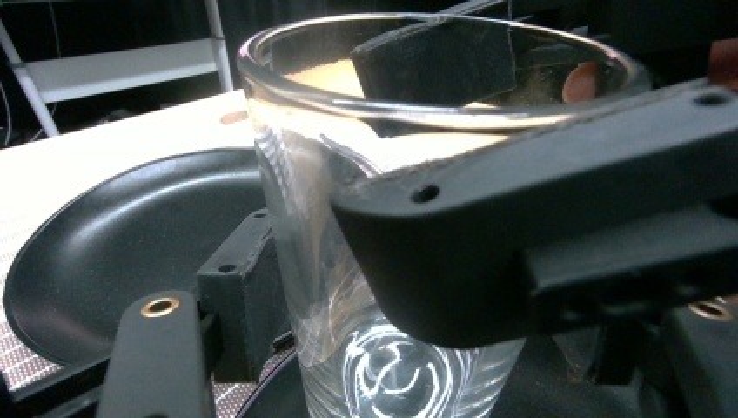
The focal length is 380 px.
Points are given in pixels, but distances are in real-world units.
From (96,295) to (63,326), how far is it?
1.11 inches

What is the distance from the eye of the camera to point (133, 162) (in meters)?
0.353

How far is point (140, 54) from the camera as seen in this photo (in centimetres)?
155.0

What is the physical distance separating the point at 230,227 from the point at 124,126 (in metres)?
0.245

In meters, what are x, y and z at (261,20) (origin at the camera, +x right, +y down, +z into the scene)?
(-0.598, -1.059, 2.093)

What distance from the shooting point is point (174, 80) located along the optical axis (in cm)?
193.9

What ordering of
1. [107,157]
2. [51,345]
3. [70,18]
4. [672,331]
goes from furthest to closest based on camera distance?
[70,18] > [107,157] > [51,345] > [672,331]

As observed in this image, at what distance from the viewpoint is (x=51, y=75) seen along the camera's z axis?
137.0 centimetres

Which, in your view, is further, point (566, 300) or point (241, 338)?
point (241, 338)

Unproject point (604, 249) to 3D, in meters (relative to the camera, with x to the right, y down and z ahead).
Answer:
(0.020, 0.003, 0.032)

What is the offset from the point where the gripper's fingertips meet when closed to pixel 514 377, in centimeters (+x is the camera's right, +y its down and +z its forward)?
(5.9, 7.3, 6.6)

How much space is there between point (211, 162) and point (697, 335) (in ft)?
1.062

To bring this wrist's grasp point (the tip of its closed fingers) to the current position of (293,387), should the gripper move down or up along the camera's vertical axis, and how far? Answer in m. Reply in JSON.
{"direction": "down", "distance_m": 0.068}

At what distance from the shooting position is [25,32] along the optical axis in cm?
139.8

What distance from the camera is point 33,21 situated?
1404 mm

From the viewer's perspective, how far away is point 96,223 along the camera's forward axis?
10.19 inches

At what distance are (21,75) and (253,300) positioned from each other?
1.743 m

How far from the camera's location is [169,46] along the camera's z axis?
5.308 ft

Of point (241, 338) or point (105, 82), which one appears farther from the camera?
point (105, 82)

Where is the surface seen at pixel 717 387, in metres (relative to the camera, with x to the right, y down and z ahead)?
(0.044, 0.023, 0.048)

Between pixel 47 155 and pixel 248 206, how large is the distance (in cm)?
22.8

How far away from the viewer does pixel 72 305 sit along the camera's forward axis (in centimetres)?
20.7

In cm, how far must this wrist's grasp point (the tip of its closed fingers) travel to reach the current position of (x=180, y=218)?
22.3

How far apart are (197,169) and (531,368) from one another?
27.9 cm

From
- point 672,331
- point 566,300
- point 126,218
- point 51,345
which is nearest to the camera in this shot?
point 566,300

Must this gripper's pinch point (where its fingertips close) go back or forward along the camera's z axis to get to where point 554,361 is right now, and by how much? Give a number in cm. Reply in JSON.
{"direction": "forward", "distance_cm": 7.1}
